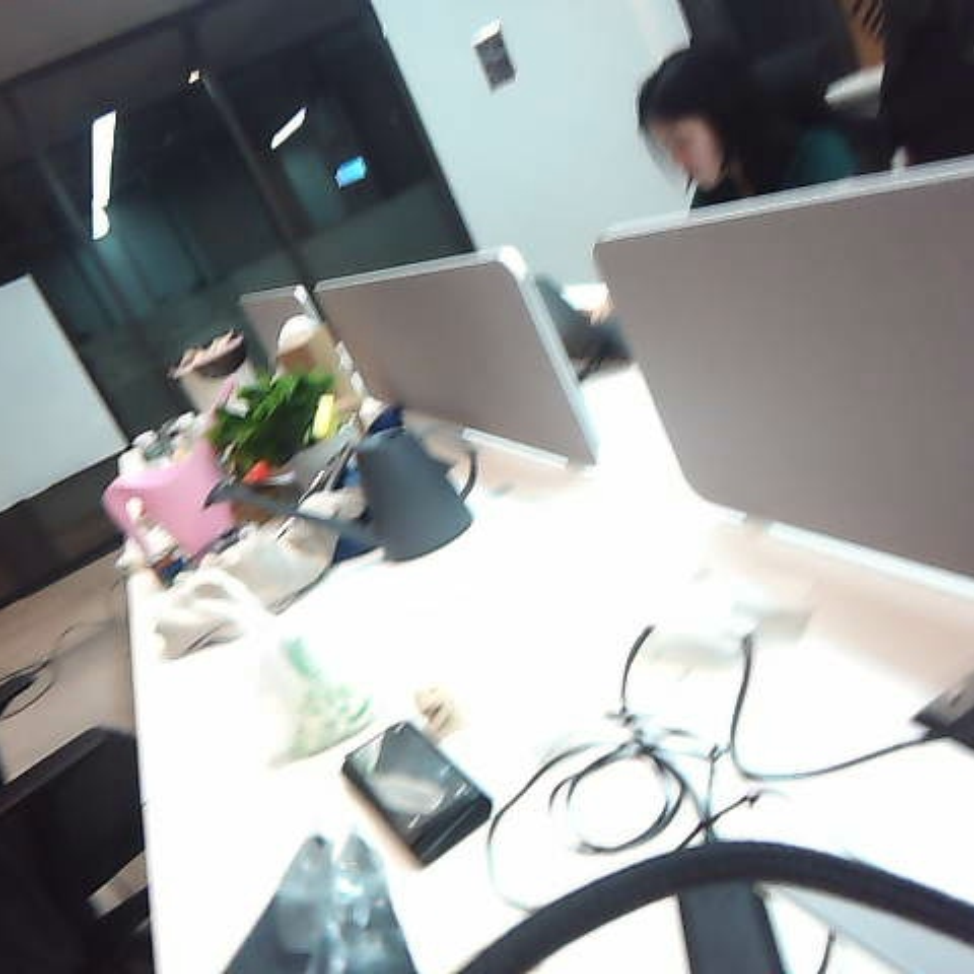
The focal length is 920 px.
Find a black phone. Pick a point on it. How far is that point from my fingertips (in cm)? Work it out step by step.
Where the fingertips would meet: pixel (331, 843), depth: about 9.6 cm
Black phone: pixel (427, 800), depth: about 76.3 cm
Ahead = object depth - fingertip depth = 76.3 - 9.6 = 66.7 cm
Right of the fingertips: about 1.7 cm
Down from the fingertips: about 22.4 cm
Straight-line distance = sqrt(ahead^2 + right^2 + down^2) = sqrt(66.7^2 + 1.7^2 + 22.4^2) = 70.4 cm
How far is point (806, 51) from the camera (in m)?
1.866
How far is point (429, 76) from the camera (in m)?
4.109
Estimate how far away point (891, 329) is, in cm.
65.4
